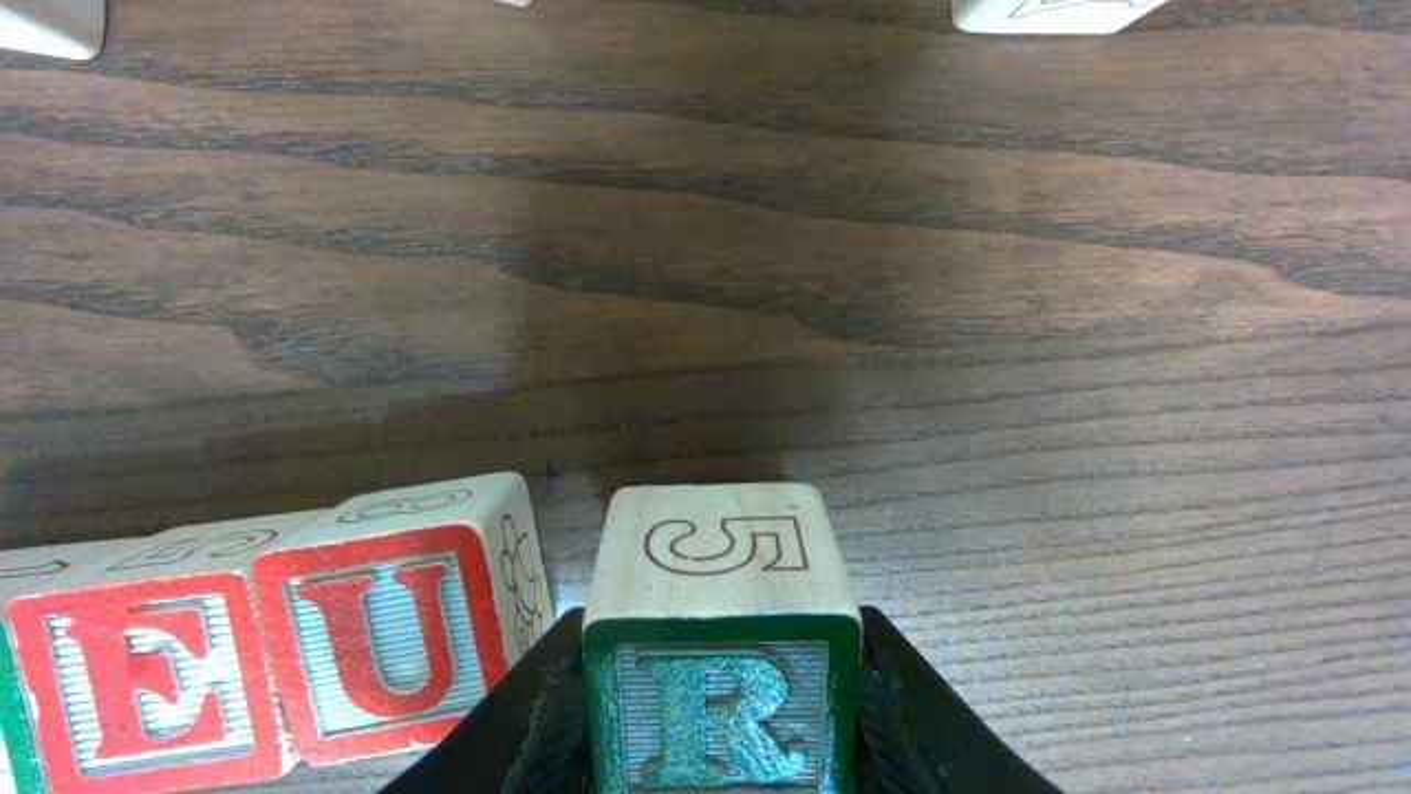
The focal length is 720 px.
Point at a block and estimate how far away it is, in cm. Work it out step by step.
Location: (722, 625)
Edge pixels: (585, 639), (860, 636)
Size in the image = sqrt((860 - 585)^2 + (639 - 636)^2) = 275 px
Actual size ≈ 2.9 cm
Depth = focal length * actual size / size in the image = 720 * 2.9 / 275 = 7.6 cm
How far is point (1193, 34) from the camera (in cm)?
12.1
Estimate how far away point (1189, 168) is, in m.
0.124
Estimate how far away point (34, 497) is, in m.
0.117
